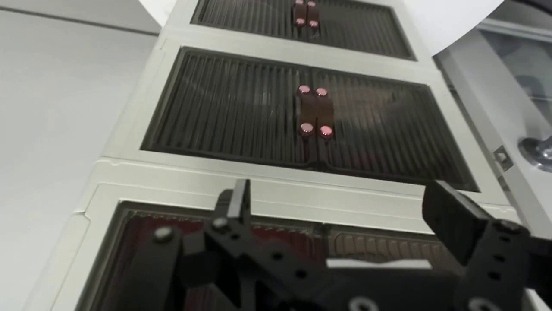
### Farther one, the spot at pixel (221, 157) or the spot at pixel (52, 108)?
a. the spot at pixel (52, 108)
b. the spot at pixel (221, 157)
a

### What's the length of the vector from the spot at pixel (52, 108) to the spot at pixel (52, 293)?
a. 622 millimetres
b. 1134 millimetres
a

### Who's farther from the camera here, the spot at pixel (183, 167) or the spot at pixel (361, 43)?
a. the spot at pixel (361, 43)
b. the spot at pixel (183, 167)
a

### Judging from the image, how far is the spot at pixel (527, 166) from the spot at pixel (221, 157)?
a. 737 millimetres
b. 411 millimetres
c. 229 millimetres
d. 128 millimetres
a

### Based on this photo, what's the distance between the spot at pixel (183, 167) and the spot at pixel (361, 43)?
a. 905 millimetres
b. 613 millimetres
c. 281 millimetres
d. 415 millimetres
d

